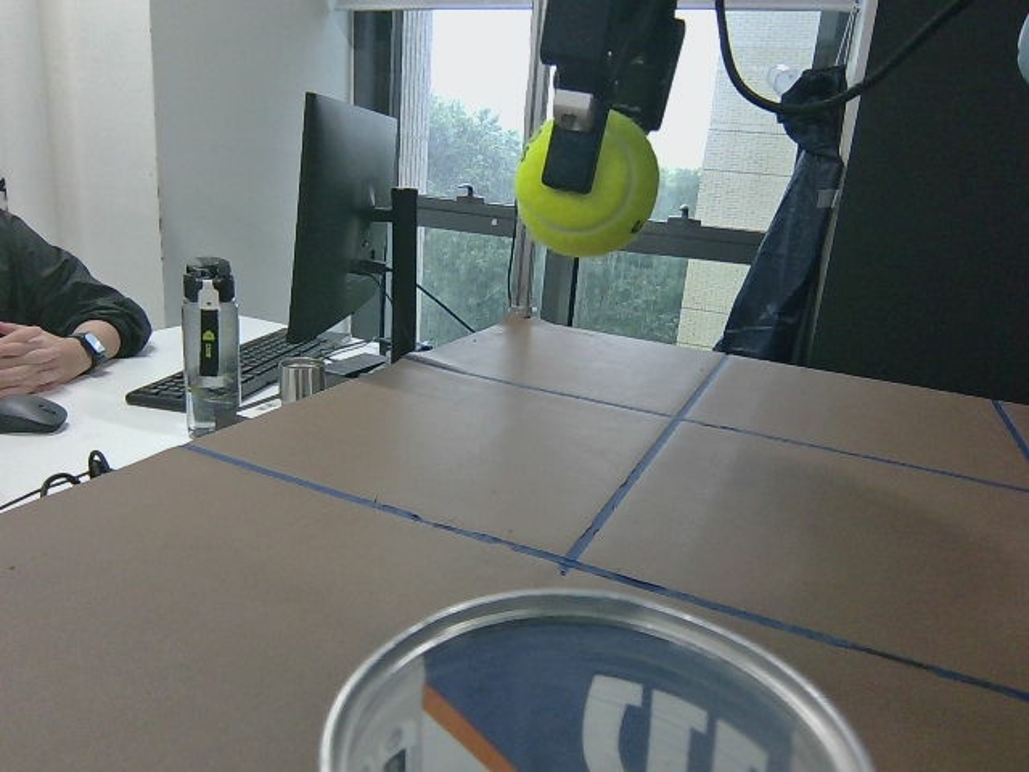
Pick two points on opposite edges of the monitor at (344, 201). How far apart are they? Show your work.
Physical size ~ 31.5 cm
Opposite edges: (336, 324), (352, 105)
Size in the image = sqrt((352 - 336)**2 + (324 - 105)**2) = 220 px
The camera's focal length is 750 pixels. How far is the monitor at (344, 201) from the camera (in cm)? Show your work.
Distance = focal length * physical size / size in the image = 750 * 31.5 / 220 = 107.4 cm
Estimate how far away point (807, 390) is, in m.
1.112
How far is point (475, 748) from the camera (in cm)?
38.2
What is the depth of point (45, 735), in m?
0.366
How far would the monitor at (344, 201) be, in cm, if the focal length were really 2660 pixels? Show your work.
Distance = focal length * physical size / size in the image = 2660 * 31.5 / 220 = 380.9 cm
